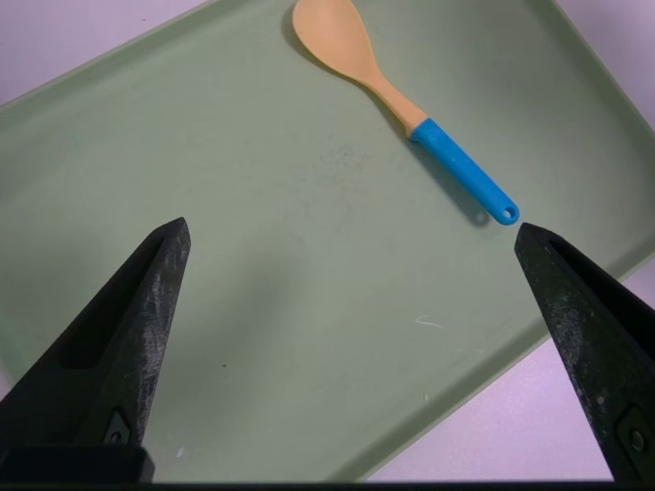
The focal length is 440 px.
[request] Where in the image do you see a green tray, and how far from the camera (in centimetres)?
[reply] column 85, row 171, 24.0cm
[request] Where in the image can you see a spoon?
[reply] column 406, row 114
